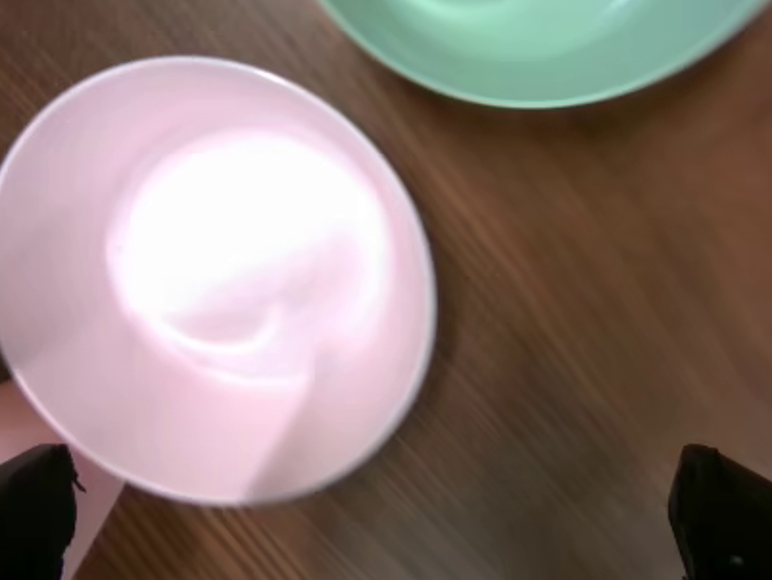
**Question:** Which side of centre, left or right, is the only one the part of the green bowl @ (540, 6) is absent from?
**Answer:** Left.

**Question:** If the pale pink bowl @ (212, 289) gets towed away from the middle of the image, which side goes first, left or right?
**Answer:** Left.

